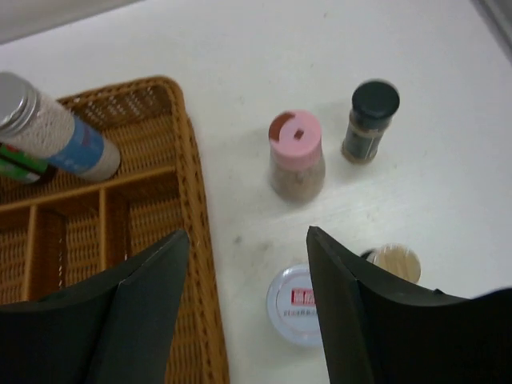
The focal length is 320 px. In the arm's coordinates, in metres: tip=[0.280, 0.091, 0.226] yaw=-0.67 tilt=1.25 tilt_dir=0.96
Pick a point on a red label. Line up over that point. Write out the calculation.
Red label: at (302, 296)
Going straight down, the gripper lands at: (276, 268)
Error right in the picture ≈ 0.020 m
Error up in the picture ≈ -0.021 m
Picture right, in the arm's axes = (cos(yaw), sin(yaw)) = (cos(-0.67), sin(-0.67)) = (0.784, -0.621)
Picture up, in the arm's axes = (-sin(yaw), cos(yaw)) = (0.621, 0.784)
Move = error right × picture right + error up × picture up = 0.020 × (0.784, -0.621) + (-0.021) × (0.621, 0.784) = (0.003, -0.029) m
New position = tip + move = (0.280, 0.091) + (0.003, -0.029) = (0.283, 0.062) m
Distance to move = √(0.003² + (-0.029)²) = 0.029 m
Lined up before the move (within 0.02 m)? 0.029 ≥ 0.02, so no
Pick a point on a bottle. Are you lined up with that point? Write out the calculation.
Bottle: at (298, 163)
Going straight down, the gripper lands at: (276, 268)
Error right in the picture ≈ 0.023 m
Error up in the picture ≈ 0.091 m
Picture right, in the arm's axes = (cos(yaw), sin(yaw)) = (cos(-0.67), sin(-0.67)) = (0.784, -0.621)
Picture up, in the arm's axes = (-sin(yaw), cos(yaw)) = (0.621, 0.784)
Move = error right × picture right + error up × picture up = 0.023 × (0.784, -0.621) + 0.091 × (0.621, 0.784) = (0.075, 0.057) m
New position = tip + move = (0.280, 0.091) + (0.075, 0.057) = (0.355, 0.148) m
Distance to move = √(0.075² + 0.057²) = 0.094 m
Lined up (within 0.02 m)? 0.094 ≥ 0.02, so no
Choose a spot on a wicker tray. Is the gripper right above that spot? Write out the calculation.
Wicker tray: at (68, 228)
Going straight down, the gripper lands at: (276, 268)
Error right in the picture ≈ -0.268 m
Error up in the picture ≈ 0.069 m
Picture right, in the arm's axes = (cos(yaw), sin(yaw)) = (cos(-0.67), sin(-0.67)) = (0.784, -0.621)
Picture up, in the arm's axes = (-sin(yaw), cos(yaw)) = (0.621, 0.784)
Move = error right × picture right + error up × picture up = -0.268 × (0.784, -0.621) + 0.069 × (0.621, 0.784) = (-0.167, 0.221) m
New position = tip + move = (0.280, 0.091) + (-0.167, 0.221) = (0.113, 0.312) m
Distance to move = √((-0.167)² + 0.221²) = 0.277 m
Lined up (within 0.02 m)? 0.277 ≥ 0.02, so no
